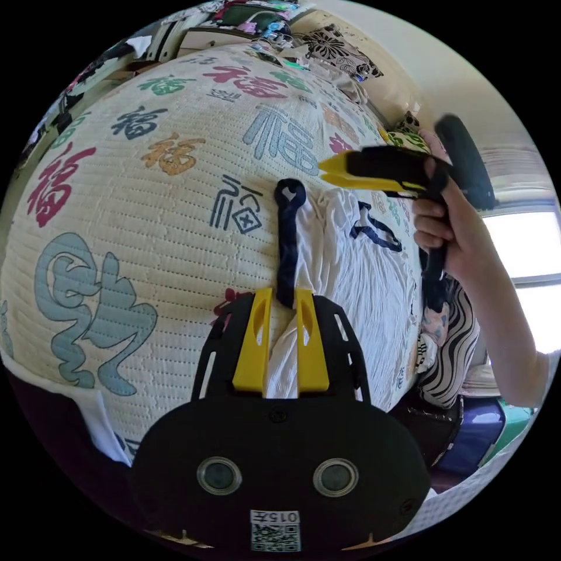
Prompt: What's the distance to the point at (168,182) from the camera position? A rough figure will do.
Response: roughly 13 cm

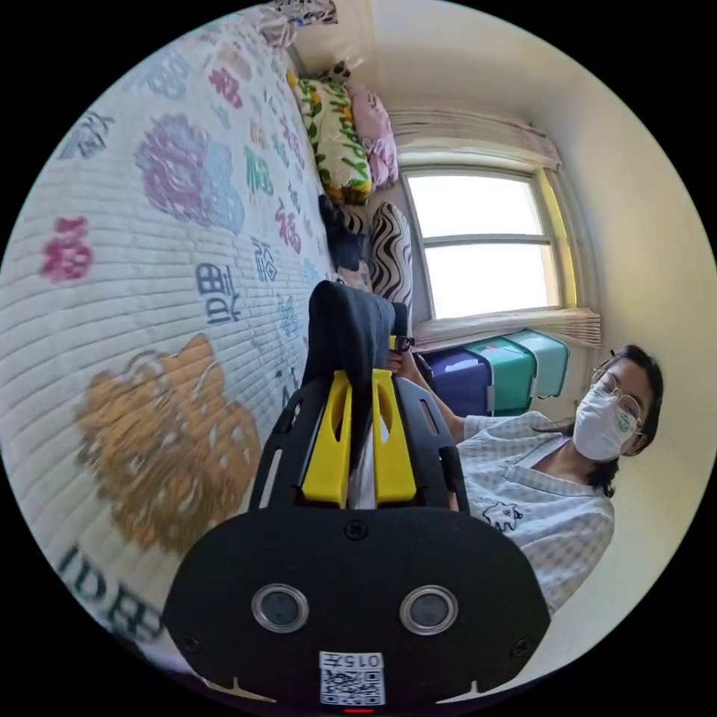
Prompt: What's the distance to the point at (470,316) from the camera position? A rough figure will do.
Response: roughly 165 cm

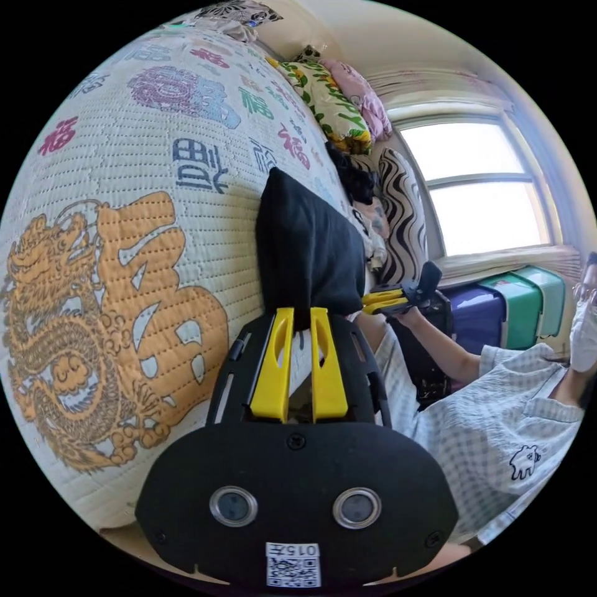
Prompt: What's the distance to the point at (221,328) from the camera position? A rough figure will do.
Response: roughly 14 cm

